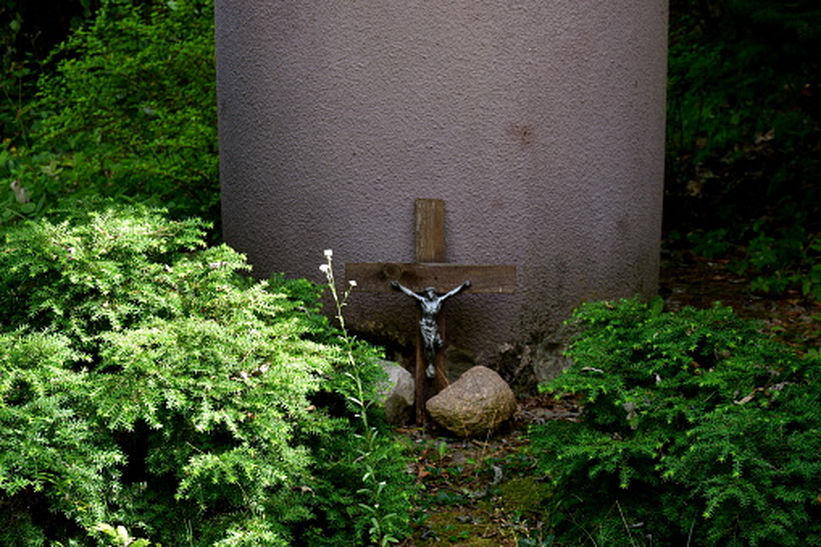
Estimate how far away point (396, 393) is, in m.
5.018
